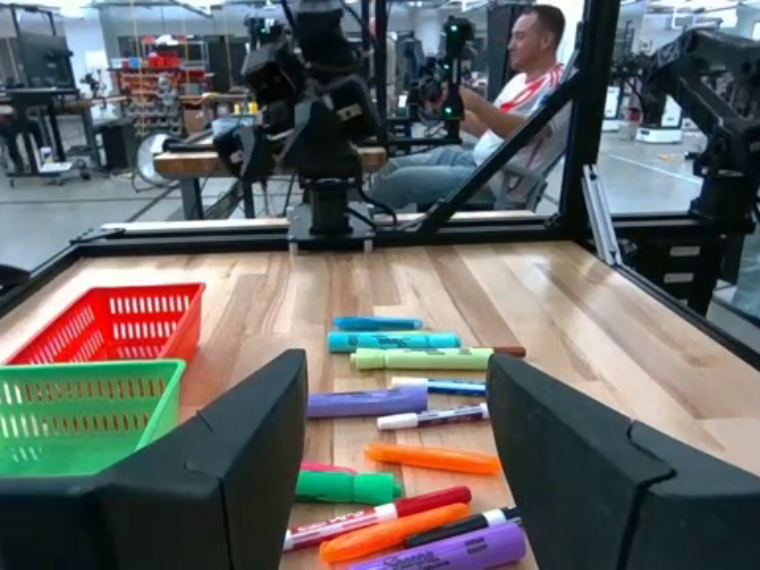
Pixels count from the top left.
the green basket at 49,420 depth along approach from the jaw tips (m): 0.207
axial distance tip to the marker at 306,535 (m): 0.121
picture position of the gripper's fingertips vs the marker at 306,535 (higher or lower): higher
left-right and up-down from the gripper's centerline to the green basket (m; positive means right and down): [-0.229, 0.152]
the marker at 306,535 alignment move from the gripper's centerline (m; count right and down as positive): [-0.041, 0.167]
